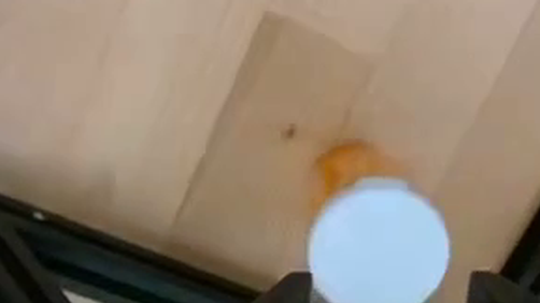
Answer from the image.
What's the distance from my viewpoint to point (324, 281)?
192 mm

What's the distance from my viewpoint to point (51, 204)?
255 mm

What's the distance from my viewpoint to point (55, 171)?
251 mm

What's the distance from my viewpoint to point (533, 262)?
260 mm

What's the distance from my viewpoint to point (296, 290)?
93 mm

